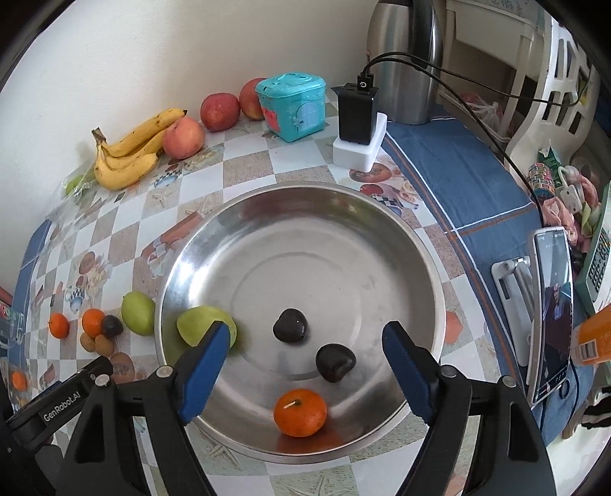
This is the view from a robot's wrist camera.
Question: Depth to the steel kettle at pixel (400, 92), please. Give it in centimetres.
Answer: Its depth is about 27.4 cm.

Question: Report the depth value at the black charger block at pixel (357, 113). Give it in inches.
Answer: Close to 8.0 in.

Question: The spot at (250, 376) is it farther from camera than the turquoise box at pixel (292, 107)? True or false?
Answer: false

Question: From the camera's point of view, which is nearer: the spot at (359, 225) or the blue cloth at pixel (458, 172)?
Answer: The spot at (359, 225).

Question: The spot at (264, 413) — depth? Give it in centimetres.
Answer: It's about 15.2 cm away.

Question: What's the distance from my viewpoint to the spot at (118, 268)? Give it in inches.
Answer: The depth is 9.3 in.

